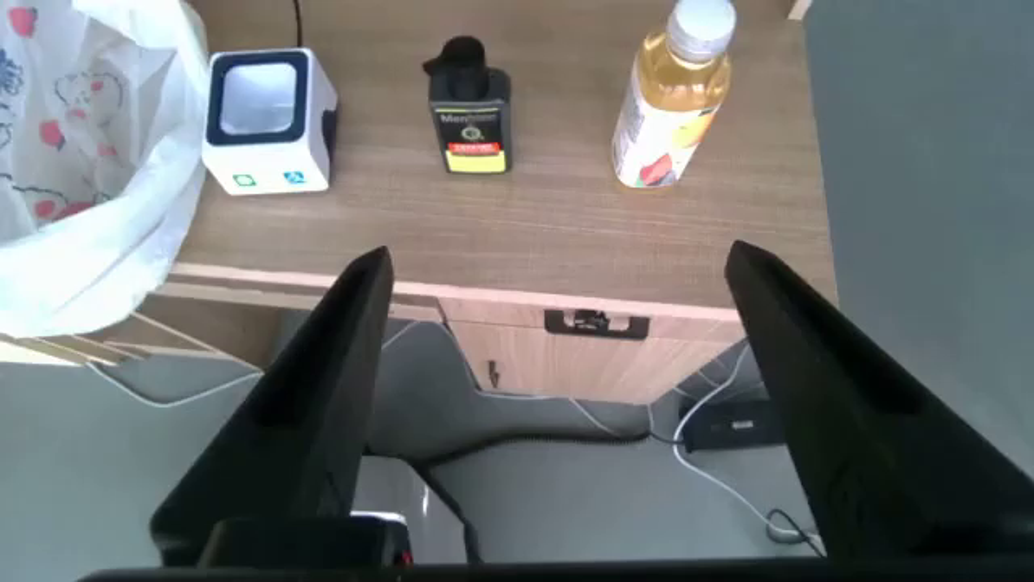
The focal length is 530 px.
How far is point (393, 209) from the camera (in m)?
0.490
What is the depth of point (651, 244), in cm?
47.7
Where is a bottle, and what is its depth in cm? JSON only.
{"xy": [469, 94], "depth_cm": 40.9}
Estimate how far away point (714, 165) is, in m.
0.512
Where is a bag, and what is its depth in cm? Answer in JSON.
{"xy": [102, 57], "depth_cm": 52.0}
